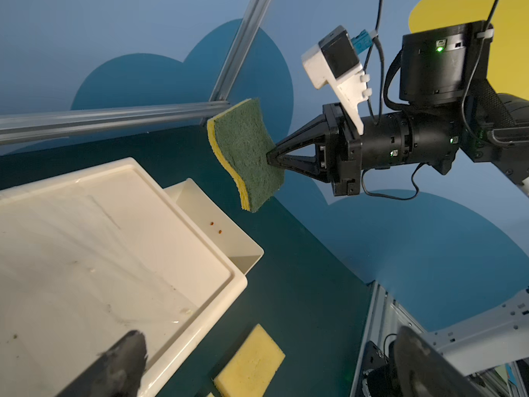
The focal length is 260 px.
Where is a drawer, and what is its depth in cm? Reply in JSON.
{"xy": [244, 252], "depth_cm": 44.4}
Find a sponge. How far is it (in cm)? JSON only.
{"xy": [248, 154], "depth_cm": 28.9}
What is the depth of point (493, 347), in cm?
37.1
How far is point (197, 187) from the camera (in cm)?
43.4
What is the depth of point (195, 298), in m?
0.22
